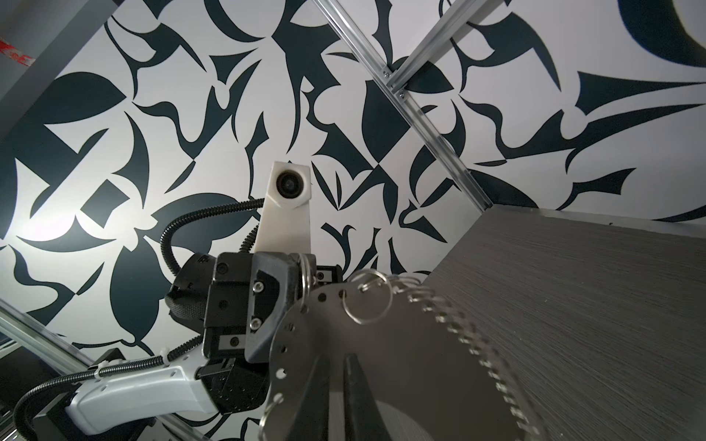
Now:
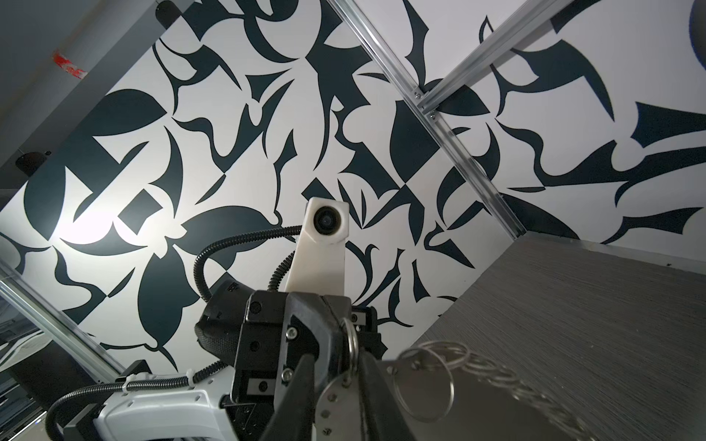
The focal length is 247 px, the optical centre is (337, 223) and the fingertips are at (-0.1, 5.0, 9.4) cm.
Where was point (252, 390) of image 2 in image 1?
[224, 345]
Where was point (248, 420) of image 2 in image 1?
[224, 387]
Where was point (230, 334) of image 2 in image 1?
[201, 302]
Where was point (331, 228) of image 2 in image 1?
[294, 192]
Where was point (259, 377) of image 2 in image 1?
[230, 334]
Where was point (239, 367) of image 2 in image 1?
[209, 324]
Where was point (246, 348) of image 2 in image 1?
[215, 307]
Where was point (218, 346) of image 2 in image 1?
[189, 312]
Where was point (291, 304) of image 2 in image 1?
[257, 261]
